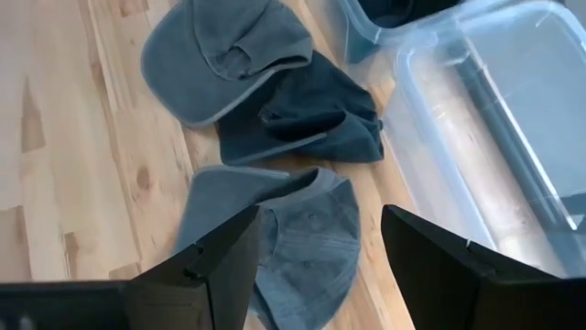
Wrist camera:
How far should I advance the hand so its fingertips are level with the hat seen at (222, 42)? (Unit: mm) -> 365 millimeters more.
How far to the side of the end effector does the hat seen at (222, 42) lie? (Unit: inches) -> Roughly 4.8 inches to the left for the hat seen at (222, 42).
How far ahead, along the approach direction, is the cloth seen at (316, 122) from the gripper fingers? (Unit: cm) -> Around 22.2 centimeters forward.
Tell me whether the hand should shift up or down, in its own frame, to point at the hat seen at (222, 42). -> In the gripper's own frame, the vertical direction toward the hat seen at (222, 42) is up.
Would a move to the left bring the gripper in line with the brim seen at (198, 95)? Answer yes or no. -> yes
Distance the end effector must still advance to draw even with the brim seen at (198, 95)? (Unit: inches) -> Something like 12.6 inches.
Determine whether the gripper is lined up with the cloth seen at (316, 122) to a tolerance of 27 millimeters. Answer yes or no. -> yes
